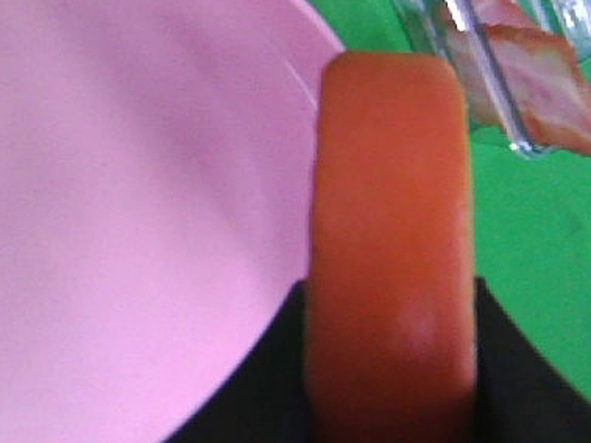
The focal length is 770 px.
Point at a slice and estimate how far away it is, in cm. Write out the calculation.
Pixel: (390, 317)
Endpoints: (307, 295), (473, 295)
Size in the image = 473 - 307 = 166 px
Physical size ≈ 2.0 cm
Distance = focal length * physical size / size in the image = 770 * 2.0 / 166 = 9.3 cm
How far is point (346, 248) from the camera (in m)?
0.090
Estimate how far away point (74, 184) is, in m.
0.231
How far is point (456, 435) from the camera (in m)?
0.087
